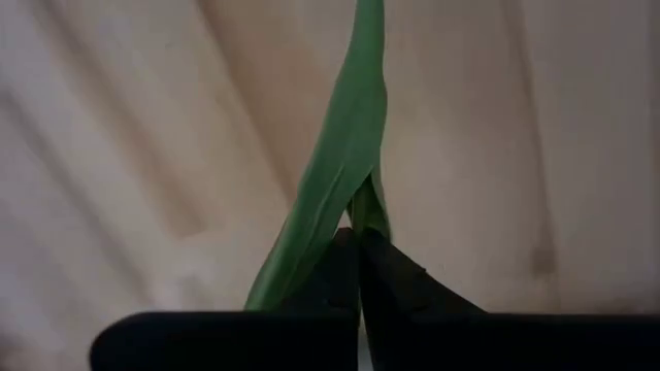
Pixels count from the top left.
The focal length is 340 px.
nearest pick (pixel column 201, row 306, pixel column 107, row 53) = pixel column 107, row 53
pixel column 416, row 197 z distance from camera (millimetres) = 202
pixel column 560, row 186 distance to camera (millimetres) = 185
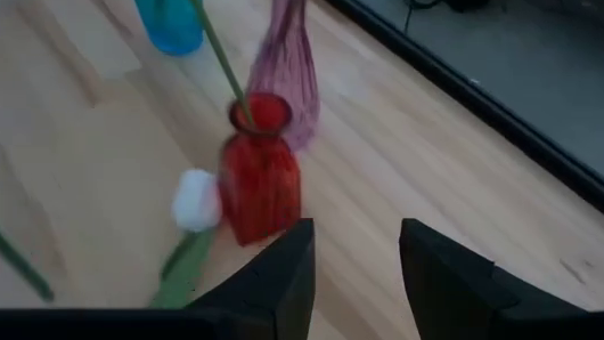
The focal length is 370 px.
nearest pick (the red vase seen at column 255, row 178, pixel column 312, row 42) = red vase seen at column 255, row 178
pixel column 214, row 178 z distance from camera (millimetres) = 284
pixel column 529, row 106 distance to camera (millimetres) = 1668
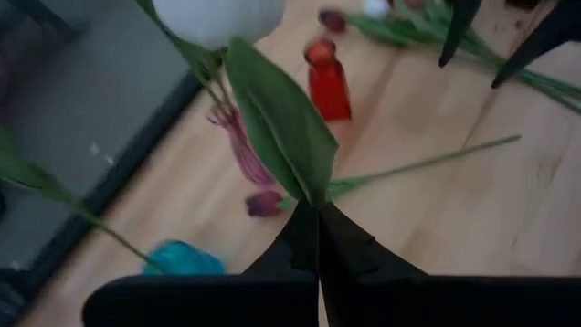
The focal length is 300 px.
nearest pick (the dark red tulip seen at column 264, row 202, the broad leaf seen at column 308, row 185) = broad leaf
pixel column 386, row 263 z distance from camera (millimetres) = 62
pixel column 360, row 122 distance to camera (millimetres) = 396
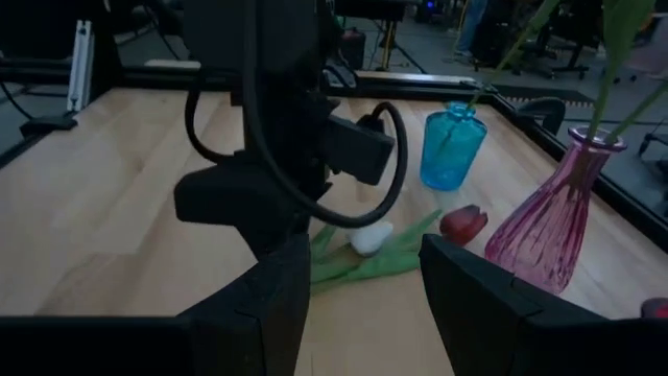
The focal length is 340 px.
nearest pick (pixel column 355, row 185, pixel column 248, row 42) = pixel column 248, row 42
the dark red tulip seen at column 462, row 224 z distance from camera (millimetres) = 321
pixel column 248, row 265 distance to camera (millimetres) = 292
